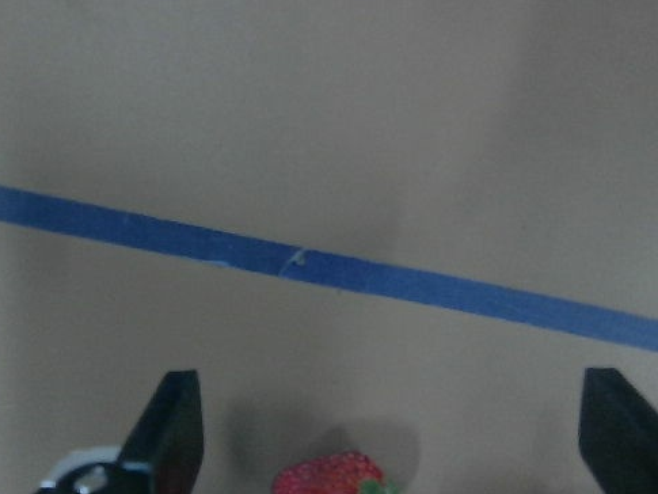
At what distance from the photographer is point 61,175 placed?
0.163m

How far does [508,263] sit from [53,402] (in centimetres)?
13.5

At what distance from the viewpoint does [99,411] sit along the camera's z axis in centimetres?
18.6

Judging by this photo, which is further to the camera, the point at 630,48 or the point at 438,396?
the point at 438,396

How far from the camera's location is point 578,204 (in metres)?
0.169

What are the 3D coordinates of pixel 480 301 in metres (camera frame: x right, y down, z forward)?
(0.043, 0.015, 0.177)

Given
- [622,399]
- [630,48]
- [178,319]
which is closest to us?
[622,399]

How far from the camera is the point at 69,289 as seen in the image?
173 mm

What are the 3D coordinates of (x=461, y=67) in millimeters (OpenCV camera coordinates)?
(33, -45, 157)

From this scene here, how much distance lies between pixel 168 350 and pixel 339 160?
0.072m

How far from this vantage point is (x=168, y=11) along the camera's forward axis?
151 mm

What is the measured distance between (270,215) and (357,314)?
37 millimetres

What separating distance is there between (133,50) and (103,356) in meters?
0.084

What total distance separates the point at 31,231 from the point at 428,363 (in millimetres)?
114

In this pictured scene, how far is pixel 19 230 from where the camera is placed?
6.59 inches

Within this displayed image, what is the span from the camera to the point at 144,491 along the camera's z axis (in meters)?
0.108

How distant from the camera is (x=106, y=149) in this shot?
161mm

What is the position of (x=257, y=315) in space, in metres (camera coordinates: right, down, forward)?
(-0.020, 0.019, 0.177)

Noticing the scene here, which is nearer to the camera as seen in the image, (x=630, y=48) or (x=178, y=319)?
(x=630, y=48)

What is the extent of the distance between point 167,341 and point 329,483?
5.9cm

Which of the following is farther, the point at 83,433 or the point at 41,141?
the point at 83,433

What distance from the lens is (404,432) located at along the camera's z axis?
0.627 ft

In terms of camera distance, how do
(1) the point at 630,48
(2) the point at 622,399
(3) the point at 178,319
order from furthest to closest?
(3) the point at 178,319 > (1) the point at 630,48 > (2) the point at 622,399
